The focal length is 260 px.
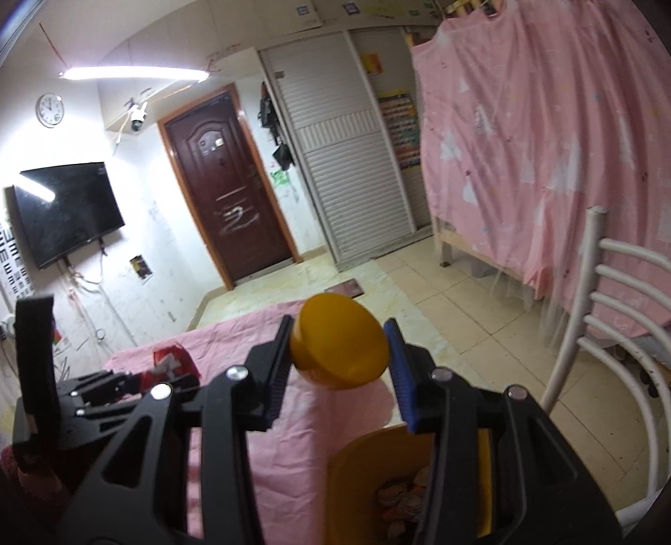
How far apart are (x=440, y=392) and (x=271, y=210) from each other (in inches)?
107.77

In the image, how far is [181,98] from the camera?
174.5 cm

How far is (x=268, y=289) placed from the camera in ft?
8.049

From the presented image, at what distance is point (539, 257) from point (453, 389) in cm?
104.7

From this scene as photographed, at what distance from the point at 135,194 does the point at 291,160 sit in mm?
1496

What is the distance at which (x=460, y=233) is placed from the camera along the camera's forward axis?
137.6 centimetres

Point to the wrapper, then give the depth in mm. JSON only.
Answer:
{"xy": [173, 361], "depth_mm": 178}

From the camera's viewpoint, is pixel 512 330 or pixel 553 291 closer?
pixel 553 291

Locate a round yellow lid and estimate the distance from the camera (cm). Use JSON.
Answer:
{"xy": [339, 348], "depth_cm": 9.9}

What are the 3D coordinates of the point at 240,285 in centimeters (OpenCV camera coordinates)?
(-106.6, 14.9, 279.5)

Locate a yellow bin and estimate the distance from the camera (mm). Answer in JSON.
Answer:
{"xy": [368, 459], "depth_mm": 288}

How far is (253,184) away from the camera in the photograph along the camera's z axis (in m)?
2.514

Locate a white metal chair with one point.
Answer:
(590, 279)

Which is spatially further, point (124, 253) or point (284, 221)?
point (284, 221)

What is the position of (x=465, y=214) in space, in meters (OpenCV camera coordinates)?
(0.707, -0.308, 1.273)

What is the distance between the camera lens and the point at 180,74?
110.2 cm

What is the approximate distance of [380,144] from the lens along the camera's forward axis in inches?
74.96

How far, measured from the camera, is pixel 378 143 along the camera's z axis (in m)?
1.898

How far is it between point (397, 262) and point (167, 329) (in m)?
1.955

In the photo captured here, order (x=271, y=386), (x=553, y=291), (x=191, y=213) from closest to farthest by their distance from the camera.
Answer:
1. (x=271, y=386)
2. (x=553, y=291)
3. (x=191, y=213)

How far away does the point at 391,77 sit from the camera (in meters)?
1.741
